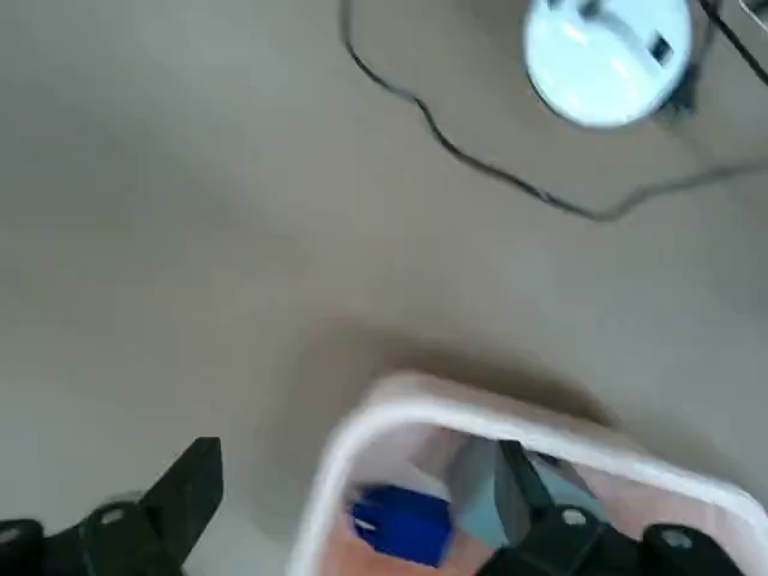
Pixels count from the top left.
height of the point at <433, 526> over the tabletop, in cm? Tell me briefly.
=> It's 3.4 cm up.
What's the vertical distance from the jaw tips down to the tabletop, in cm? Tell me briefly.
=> The tips are 28.6 cm up.
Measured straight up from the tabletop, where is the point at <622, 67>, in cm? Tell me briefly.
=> It's 2.1 cm up.
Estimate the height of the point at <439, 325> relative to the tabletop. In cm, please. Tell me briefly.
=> It's 0.0 cm up.
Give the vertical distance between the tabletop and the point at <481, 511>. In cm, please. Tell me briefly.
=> It's 8.7 cm up.
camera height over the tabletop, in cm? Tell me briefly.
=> It's 43.2 cm up.
